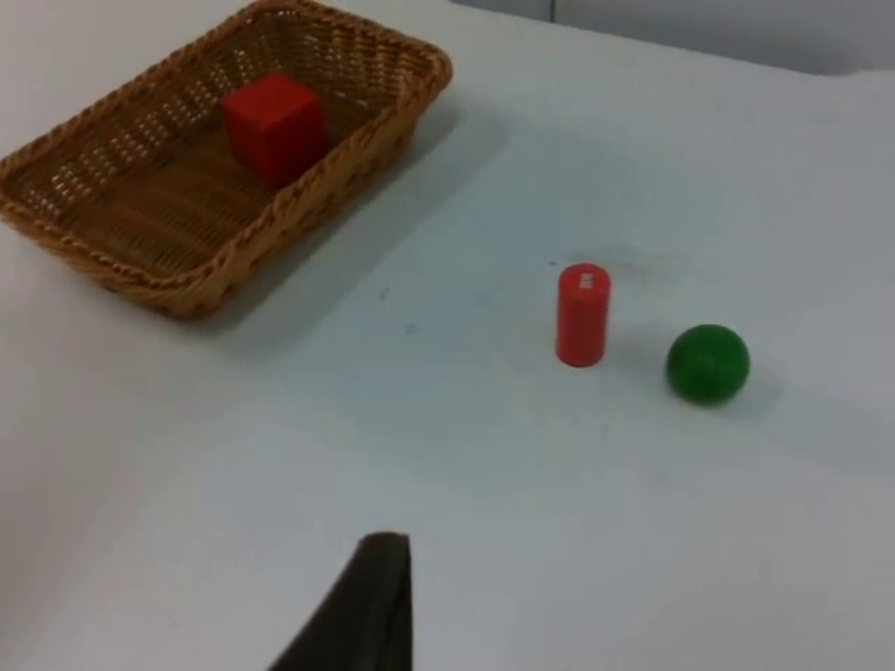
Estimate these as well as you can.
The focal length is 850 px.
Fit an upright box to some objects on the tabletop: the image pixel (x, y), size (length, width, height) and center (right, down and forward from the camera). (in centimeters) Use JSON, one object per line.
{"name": "green ball", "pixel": [709, 364], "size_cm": [3.8, 3.5, 3.7], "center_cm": [14.1, 2.2, 46.7]}
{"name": "red cylinder", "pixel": [583, 288], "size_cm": [2.8, 2.4, 5.9], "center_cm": [7.6, -0.8, 48.5]}

